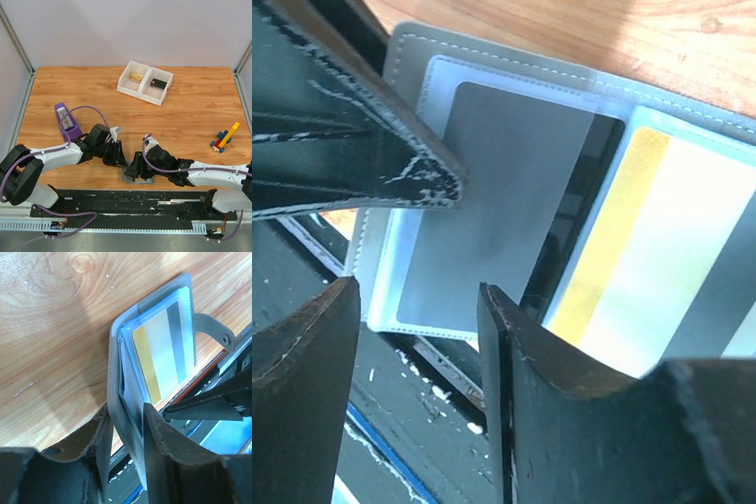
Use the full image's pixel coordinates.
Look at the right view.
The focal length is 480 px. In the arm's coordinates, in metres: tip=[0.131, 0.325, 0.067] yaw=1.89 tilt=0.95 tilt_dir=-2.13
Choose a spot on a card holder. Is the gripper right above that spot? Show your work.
Card holder: pixel (414, 55)
Spot straight below the gripper: (439, 282)
Gap right in the picture ≈ 0.006 m (measured in the arm's xy plane; from this camera angle, the point appears left of the landing spot)
Gap up in the picture ≈ 0.067 m
Picture right, in the arm's axes = (cos(yaw), sin(yaw)) = (cos(1.89), sin(1.89)) = (-0.314, 0.949)
Picture up, in the arm's axes = (-sin(yaw), cos(yaw)) = (-0.949, -0.314)
Move = gap right × picture right + gap up × picture up = 0.006 × (-0.314, 0.949) + 0.067 × (-0.949, -0.314) = (-0.065, -0.015) m
Goal = tip + move = (0.131, 0.325) + (-0.065, -0.015) = (0.066, 0.310) m
Length of the move = √((-0.065)² + (-0.015)²) = 0.067 m
Lined up (within 0.02 m)? 0.067 ≥ 0.02, so no
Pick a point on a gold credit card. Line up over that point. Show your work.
Gold credit card: pixel (616, 235)
Spot straight below the gripper: (439, 282)
Gap right in the picture ≈ 0.044 m
Gap up in the picture ≈ 0.016 m
Picture right, in the arm's axes = (cos(yaw), sin(yaw)) = (cos(1.89), sin(1.89)) = (-0.314, 0.949)
Picture up, in the arm's axes = (-sin(yaw), cos(yaw)) = (-0.949, -0.314)
Move = gap right × picture right + gap up × picture up = 0.044 × (-0.314, 0.949) + 0.016 × (-0.949, -0.314) = (-0.029, 0.037) m
Goal = tip + move = (0.131, 0.325) + (-0.029, 0.037) = (0.102, 0.362) m
Length of the move = √((-0.029)² + 0.037²) = 0.047 m
Lined up to begin with (within 0.02 m)? 0.047 ≥ 0.02, so no
